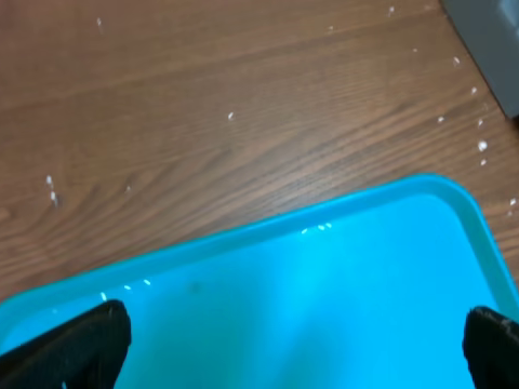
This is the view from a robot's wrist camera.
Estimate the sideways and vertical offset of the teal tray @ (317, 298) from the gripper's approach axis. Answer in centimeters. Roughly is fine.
Right by 2 centimeters, down by 13 centimeters.
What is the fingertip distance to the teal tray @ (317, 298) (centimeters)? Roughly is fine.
Roughly 20 centimeters.
